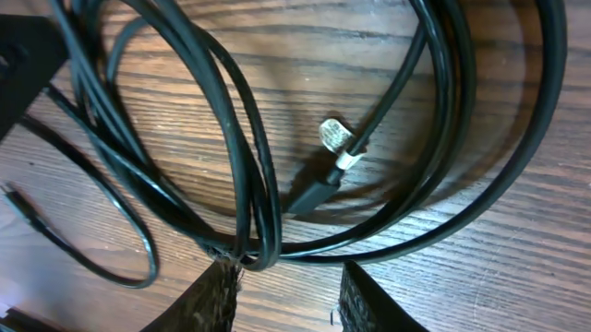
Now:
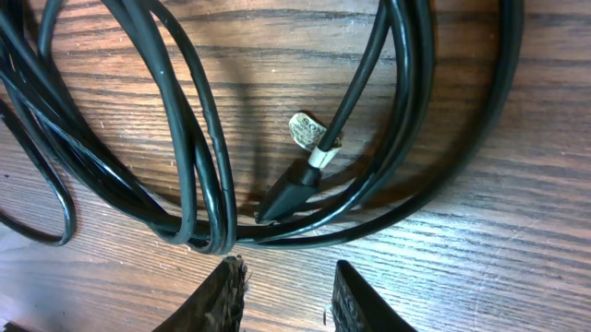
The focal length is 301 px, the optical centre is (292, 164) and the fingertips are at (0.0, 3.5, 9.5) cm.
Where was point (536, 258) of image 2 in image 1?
[533, 256]
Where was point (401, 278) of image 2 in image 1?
[408, 272]
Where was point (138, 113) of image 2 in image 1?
[173, 111]
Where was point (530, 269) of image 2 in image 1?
[526, 266]
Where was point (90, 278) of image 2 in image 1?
[103, 266]
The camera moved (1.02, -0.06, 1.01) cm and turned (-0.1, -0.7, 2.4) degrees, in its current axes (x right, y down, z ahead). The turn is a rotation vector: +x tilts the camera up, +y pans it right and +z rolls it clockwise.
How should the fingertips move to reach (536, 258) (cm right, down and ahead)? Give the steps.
Match in image 1: (533, 256)
Lens distortion: small
Without the rotation = (533, 256) rotated by (0.1, 0.7, -2.4) degrees = (543, 246)
Shift in y = 246 − 258 = -12 px
Pixels from centre = 246 − 164 = 82 px
Depth = (focal length × move down − pixels from centre × move ahead) ÷ shift = (301 × (-0.06) − 82 × 1.01) ÷ (-12) = (-18.06 − 82.82) ÷ (-12) = -100.88 ÷ (-12) = 8.4 cm
Right of the camera = (x − centre x) × depth ÷ focal length = (536 − 292) × 8.4 ÷ 301 = 6.8 cm
Down from the camera = (y − centre y) × depth ÷ focal length = (258 − 164) × 8.4 ÷ 301 = 2.6 cm
From the fingertips = (right, down, depth) − fingertips = (6.8, 2.6, 8.4) − (0.0, 3.5, 9.5) = (6.8, -0.9, -1.1) cm
Between the fingers? no
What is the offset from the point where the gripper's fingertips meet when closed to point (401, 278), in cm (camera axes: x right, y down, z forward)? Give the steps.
Match in image 1: (408, 272)
Lens distortion: small
Without the rotation = (408, 272) rotated by (0.1, 0.7, -2.4) degrees = (417, 267)
Shift in x = 417 − 401 = 16 px
Pixels from centre = 417 − 292 = 125 px
Depth = (focal length × move right − pixels from centre × move ahead) ÷ shift = (301 × 1.02 − 125 × 1.01) ÷ 16 = (307.02 − 126.25) ÷ 16 = 180.77 ÷ 16 = 11.3 cm
Right of the camera = (x − centre x) × depth ÷ focal length = (401 − 292) × 11.3 ÷ 301 = 4.1 cm
Down from the camera = (y − centre y) × depth ÷ focal length = (278 − 164) × 11.3 ÷ 301 = 4.3 cm
From the fingertips = (right, down, depth) − fingertips = (4.1, 4.3, 11.3) − (0.0, 3.5, 9.5) = (4.1, 0.8, 1.8) cm
Between the fingers? maybe
